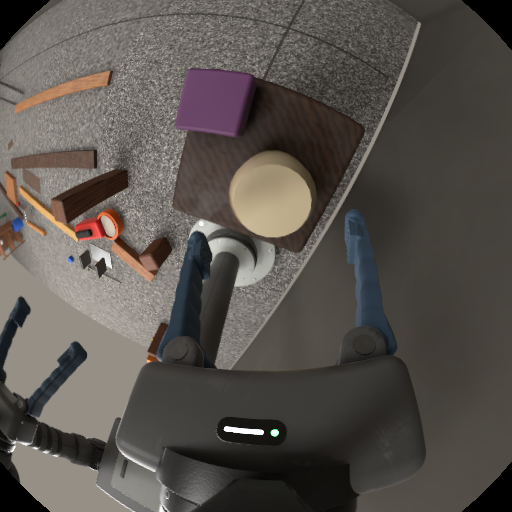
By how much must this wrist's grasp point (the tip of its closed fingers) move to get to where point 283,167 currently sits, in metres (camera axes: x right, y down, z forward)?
(0.012, -0.075, 0.020)

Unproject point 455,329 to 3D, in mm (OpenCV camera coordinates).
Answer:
(411, 151, 237)

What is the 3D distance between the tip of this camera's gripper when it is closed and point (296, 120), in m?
0.188

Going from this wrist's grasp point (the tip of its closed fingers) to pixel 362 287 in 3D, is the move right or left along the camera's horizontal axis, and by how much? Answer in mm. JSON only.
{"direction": "right", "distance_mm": 37}

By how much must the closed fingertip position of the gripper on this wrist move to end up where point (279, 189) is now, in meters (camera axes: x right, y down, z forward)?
(0.009, -0.054, 0.035)

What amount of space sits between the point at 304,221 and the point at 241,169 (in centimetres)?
9.6

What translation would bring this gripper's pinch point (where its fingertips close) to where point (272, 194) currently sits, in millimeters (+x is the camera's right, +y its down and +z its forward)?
(1, -49, 39)

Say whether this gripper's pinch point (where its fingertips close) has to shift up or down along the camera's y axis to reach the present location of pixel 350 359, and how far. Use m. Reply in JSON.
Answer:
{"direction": "down", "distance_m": 0.056}

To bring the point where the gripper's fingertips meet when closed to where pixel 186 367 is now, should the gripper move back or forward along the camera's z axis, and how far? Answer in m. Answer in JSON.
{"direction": "back", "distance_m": 0.115}

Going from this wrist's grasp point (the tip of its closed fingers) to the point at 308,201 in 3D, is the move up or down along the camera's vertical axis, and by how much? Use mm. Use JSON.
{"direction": "up", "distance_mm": 42}

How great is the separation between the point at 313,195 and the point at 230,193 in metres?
0.099

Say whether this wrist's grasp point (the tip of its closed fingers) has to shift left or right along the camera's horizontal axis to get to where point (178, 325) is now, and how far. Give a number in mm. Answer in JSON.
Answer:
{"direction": "left", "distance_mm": 57}

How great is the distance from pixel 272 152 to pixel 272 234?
0.106 meters

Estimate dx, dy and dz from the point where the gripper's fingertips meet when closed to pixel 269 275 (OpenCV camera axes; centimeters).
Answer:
(7.2, 14.9, 112.9)

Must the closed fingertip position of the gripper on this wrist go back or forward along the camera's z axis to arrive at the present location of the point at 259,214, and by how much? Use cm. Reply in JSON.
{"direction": "forward", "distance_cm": 5.4}

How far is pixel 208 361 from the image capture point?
0.084m

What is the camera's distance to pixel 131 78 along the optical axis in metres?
0.623

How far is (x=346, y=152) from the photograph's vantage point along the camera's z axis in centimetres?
25.0

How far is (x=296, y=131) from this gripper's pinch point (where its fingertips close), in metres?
0.179

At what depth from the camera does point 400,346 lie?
14.57 inches
